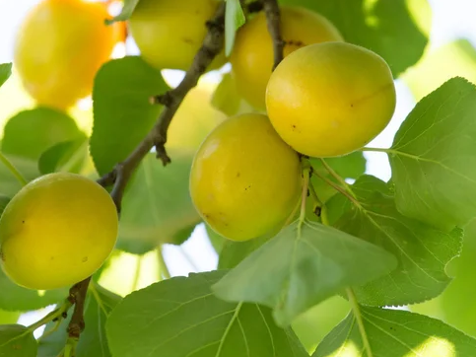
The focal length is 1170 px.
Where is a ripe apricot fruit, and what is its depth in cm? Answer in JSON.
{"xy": [330, 99], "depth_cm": 37.8}
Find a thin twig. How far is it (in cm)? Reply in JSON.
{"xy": [271, 6], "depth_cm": 45.2}
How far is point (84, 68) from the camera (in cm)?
54.0
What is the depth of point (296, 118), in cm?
38.4
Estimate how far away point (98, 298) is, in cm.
47.0
